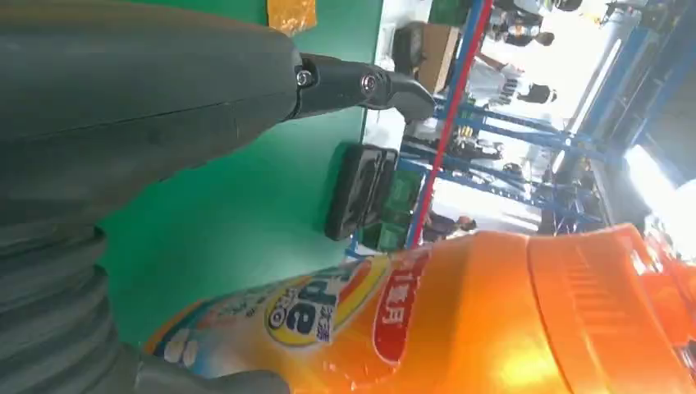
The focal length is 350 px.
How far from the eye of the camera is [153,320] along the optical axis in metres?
0.412

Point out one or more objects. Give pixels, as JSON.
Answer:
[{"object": "bottle", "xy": [492, 321]}]
